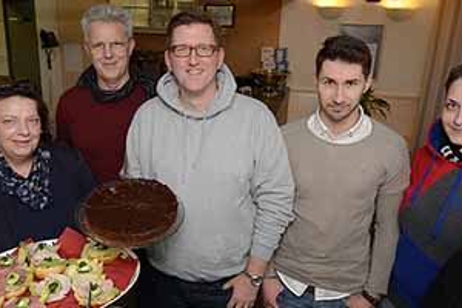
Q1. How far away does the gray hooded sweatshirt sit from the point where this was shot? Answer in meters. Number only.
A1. 1.73

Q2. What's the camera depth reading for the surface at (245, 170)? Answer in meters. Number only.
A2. 1.74

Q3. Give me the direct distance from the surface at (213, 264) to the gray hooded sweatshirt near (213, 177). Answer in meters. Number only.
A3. 0.30

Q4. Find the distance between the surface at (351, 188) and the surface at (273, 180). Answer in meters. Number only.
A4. 0.26

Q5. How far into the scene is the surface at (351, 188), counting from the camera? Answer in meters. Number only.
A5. 1.79

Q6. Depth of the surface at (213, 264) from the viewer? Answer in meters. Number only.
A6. 1.82

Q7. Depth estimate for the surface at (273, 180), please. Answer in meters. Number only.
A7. 1.76

